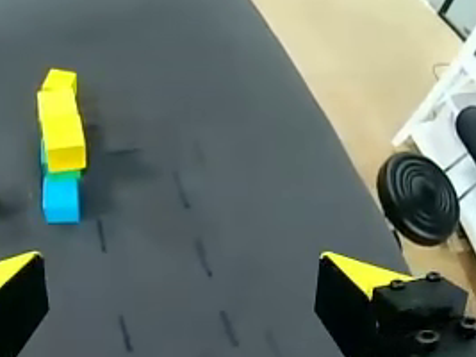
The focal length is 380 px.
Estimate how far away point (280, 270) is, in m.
0.32
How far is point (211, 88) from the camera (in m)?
0.46
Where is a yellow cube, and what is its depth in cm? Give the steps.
Location: (63, 131)
Opposite edges: (60, 114), (67, 171)
Span in the image = sqrt((67 - 60)**2 + (171 - 114)**2) = 57 px
Real span ~ 4.3 cm
Distance from the camera = focal length * real span / span in the image = 380 * 4.3 / 57 = 28.7 cm
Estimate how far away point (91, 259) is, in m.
0.30
